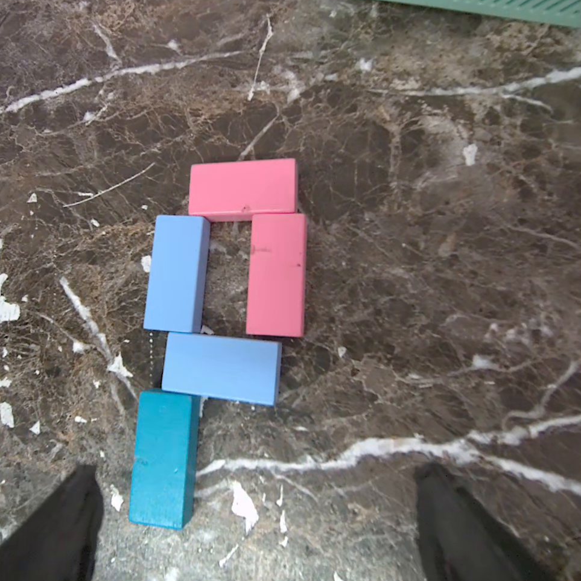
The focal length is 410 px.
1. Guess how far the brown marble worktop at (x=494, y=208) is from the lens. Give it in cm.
Approx. 21.0 cm.
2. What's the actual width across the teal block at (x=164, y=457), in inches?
Approx. 1.3 in.
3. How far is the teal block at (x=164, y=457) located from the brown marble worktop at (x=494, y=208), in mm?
Approx. 208 mm.
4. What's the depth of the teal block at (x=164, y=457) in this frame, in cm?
Approx. 20.8 cm.
